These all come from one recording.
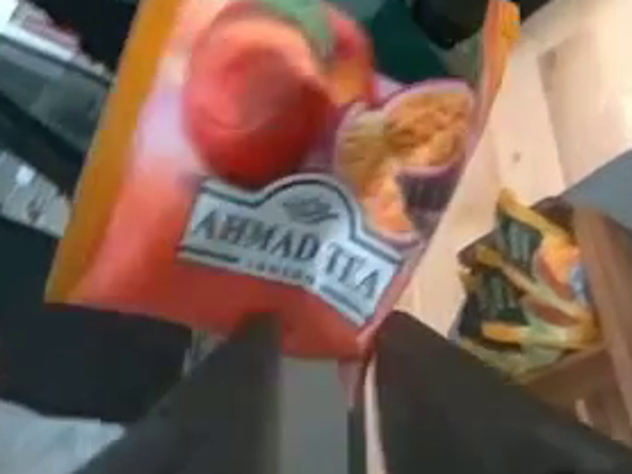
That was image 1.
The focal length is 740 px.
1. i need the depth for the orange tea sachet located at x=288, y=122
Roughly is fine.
approximately 103 millimetres
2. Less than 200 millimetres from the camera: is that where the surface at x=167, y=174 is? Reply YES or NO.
YES
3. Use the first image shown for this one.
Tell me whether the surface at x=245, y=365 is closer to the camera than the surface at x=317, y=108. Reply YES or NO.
YES
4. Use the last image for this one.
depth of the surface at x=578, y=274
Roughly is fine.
approximately 385 millimetres
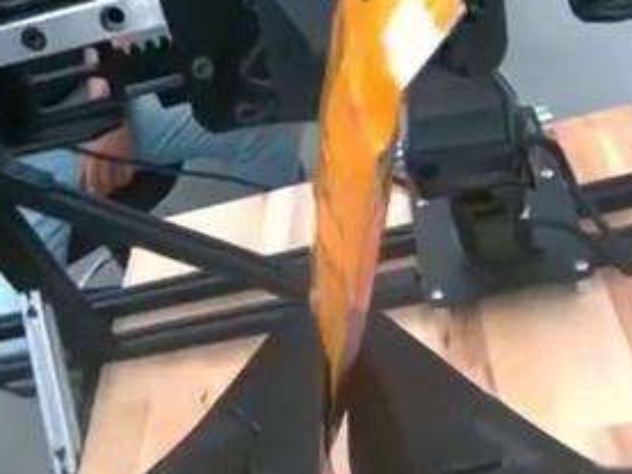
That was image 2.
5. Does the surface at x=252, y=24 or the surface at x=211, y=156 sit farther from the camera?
the surface at x=211, y=156
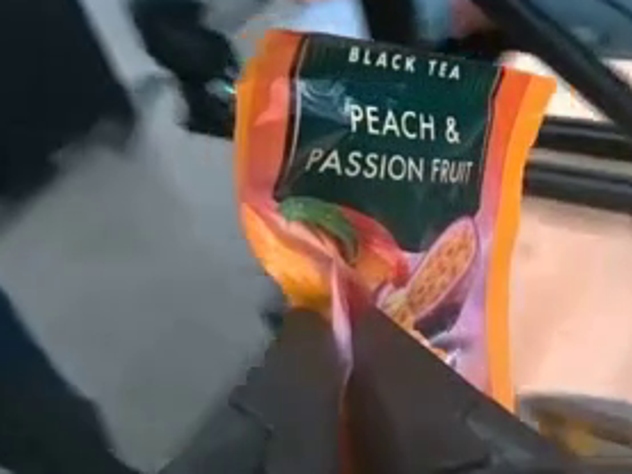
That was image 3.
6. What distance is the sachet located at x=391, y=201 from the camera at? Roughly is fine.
approximately 119 millimetres
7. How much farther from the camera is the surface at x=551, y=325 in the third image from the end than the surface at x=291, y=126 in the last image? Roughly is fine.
270 millimetres
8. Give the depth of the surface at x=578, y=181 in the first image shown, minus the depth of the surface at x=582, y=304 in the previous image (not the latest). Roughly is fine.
-86 millimetres
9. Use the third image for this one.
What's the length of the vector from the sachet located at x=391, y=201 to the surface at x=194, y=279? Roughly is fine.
approximately 1768 millimetres
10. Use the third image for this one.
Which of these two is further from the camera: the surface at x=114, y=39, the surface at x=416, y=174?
the surface at x=114, y=39
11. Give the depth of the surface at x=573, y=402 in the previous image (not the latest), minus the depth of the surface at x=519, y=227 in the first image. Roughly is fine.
114 millimetres
